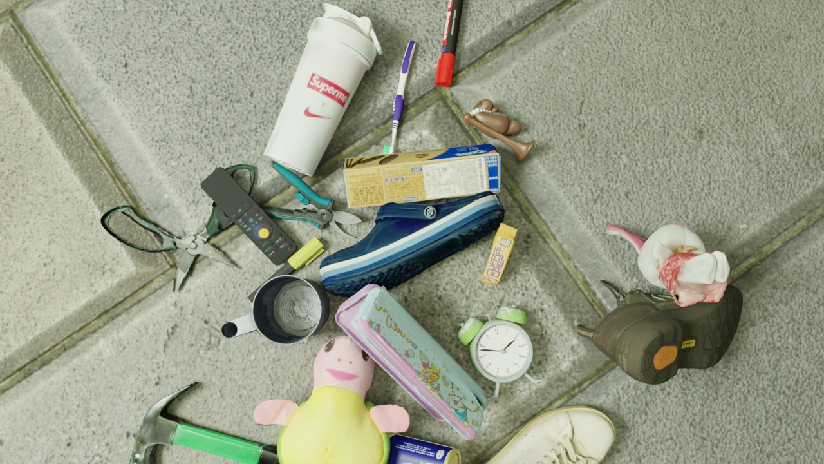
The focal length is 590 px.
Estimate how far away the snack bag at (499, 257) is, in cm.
77.8
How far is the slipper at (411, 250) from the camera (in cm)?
76.9
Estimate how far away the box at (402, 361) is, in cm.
71.3
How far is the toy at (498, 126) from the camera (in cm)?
81.0
